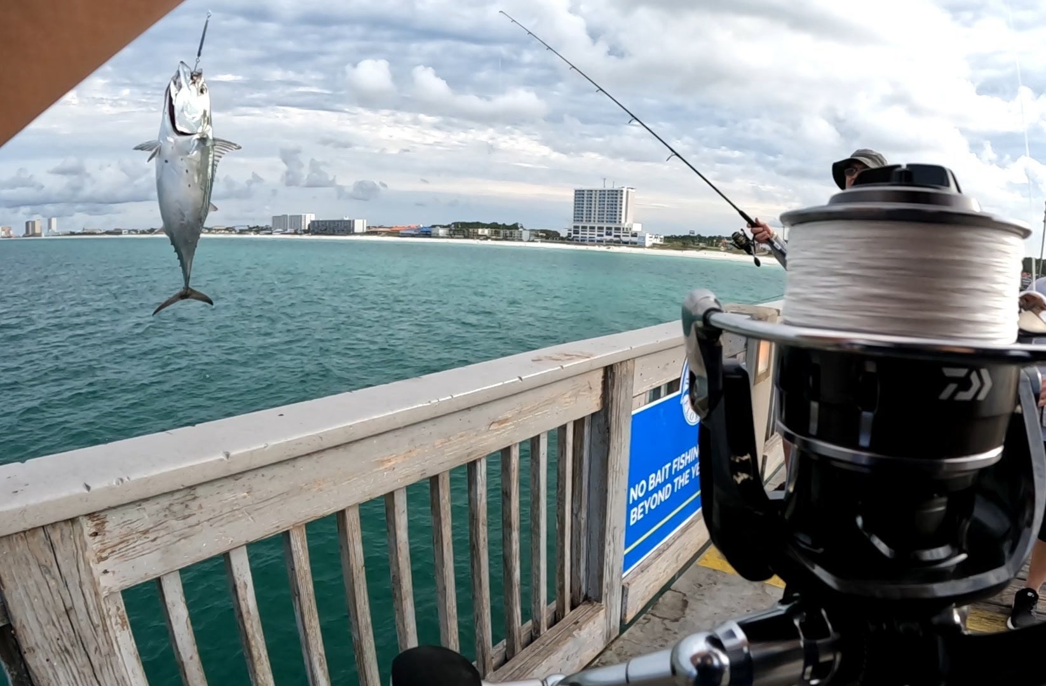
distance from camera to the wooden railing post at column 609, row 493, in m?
2.603 m
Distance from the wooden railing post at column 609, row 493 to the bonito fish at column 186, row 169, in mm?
1591 mm
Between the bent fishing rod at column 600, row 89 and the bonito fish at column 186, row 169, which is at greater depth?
The bent fishing rod
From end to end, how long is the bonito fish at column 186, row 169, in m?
0.492 m
